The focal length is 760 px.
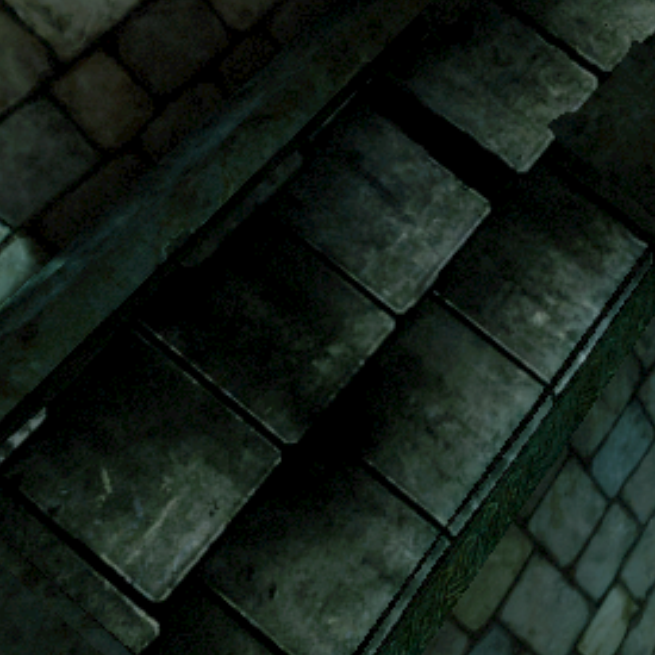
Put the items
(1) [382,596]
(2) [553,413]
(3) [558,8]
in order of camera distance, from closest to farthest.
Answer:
1. (1) [382,596]
2. (2) [553,413]
3. (3) [558,8]

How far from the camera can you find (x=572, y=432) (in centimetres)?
298

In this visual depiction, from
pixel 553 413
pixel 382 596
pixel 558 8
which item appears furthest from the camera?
pixel 558 8

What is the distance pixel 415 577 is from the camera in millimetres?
2708

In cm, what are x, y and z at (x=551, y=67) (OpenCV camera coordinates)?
(98, -114, 313)

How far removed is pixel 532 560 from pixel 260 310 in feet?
5.37

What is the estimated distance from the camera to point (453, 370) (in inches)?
112

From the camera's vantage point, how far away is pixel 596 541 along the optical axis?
354cm

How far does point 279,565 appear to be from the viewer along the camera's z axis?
2.72 metres

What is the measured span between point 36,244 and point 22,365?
0.57 m

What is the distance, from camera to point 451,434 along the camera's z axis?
2794mm

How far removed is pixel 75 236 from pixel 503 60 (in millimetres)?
1881

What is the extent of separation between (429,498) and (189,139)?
1.70 meters

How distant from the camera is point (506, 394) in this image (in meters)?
2.82

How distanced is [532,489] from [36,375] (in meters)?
1.80

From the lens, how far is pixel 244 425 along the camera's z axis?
2.82m

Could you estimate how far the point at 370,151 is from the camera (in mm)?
3056

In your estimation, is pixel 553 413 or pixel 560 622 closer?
pixel 553 413

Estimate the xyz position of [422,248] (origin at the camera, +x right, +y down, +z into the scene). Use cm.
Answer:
(39, -31, 295)

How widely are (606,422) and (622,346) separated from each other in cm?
52

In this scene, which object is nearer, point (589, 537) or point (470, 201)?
point (470, 201)

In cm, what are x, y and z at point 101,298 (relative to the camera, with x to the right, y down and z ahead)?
(-73, -11, 278)

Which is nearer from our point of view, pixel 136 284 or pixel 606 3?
pixel 136 284
